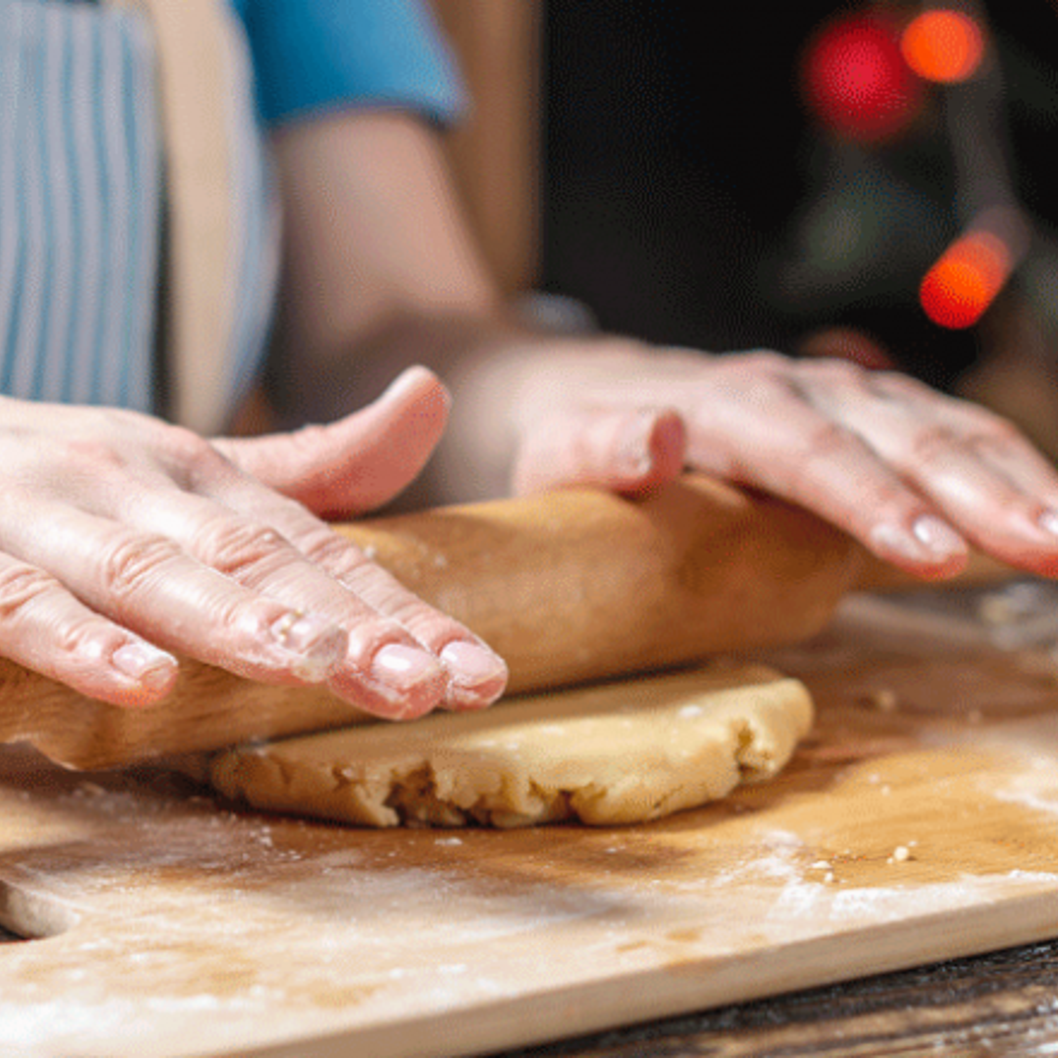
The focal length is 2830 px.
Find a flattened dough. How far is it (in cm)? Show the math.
Location: (537, 756)
Edge pixels: (222, 789), (809, 727)
Apparent size = sqrt((809 - 222)^2 + (789 - 727)^2) = 590 px
True size: about 12.6 cm
Depth = focal length * true size / apparent size = 2830 * 12.6 / 590 = 60.4 cm
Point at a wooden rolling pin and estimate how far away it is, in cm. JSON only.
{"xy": [450, 556], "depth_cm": 65.5}
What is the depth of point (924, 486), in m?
0.72
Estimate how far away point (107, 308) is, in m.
0.93
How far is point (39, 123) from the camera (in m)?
0.90
